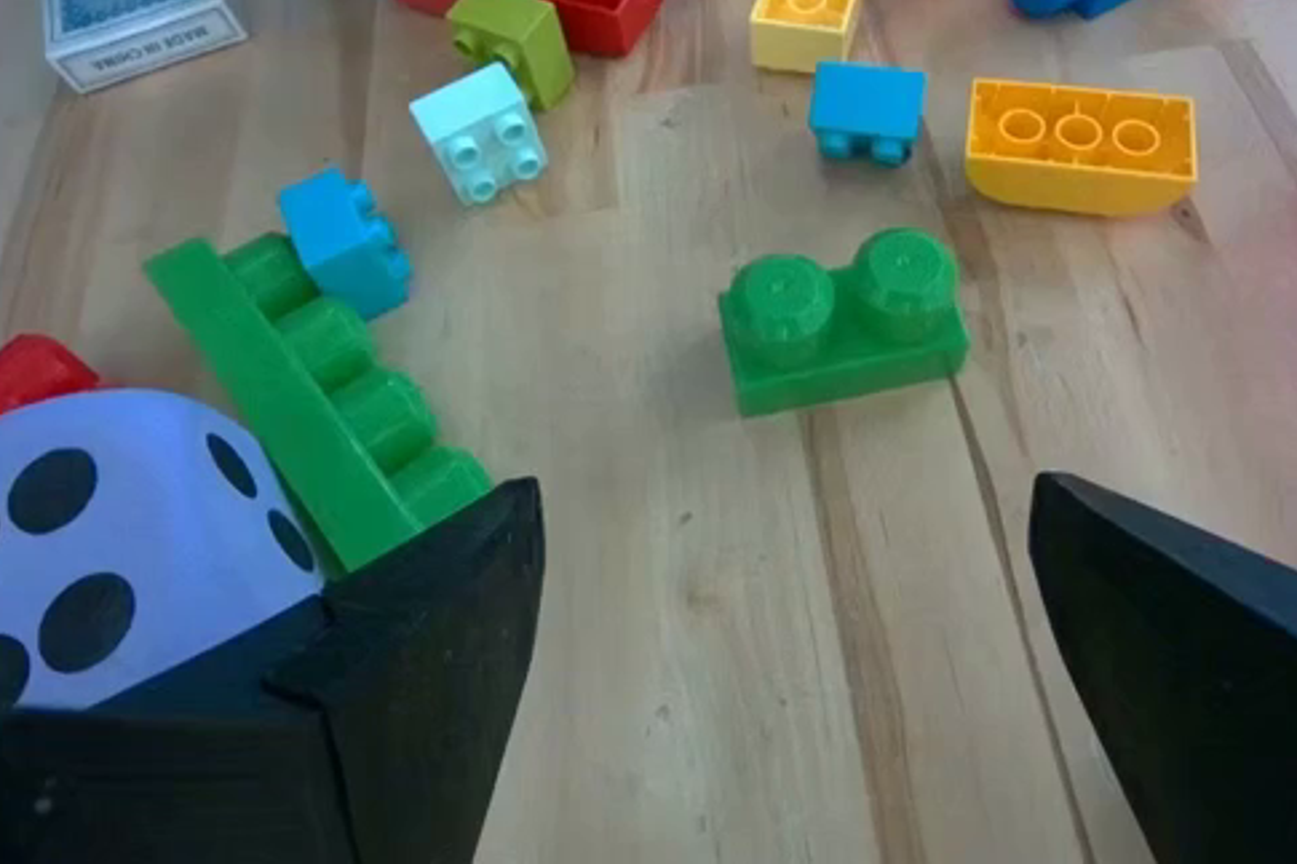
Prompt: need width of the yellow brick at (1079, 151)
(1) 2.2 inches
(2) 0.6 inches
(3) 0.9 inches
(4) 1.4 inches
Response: 4

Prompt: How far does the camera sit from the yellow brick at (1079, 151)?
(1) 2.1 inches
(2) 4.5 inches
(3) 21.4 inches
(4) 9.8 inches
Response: 4

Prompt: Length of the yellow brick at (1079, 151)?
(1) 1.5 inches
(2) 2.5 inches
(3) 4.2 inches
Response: 2

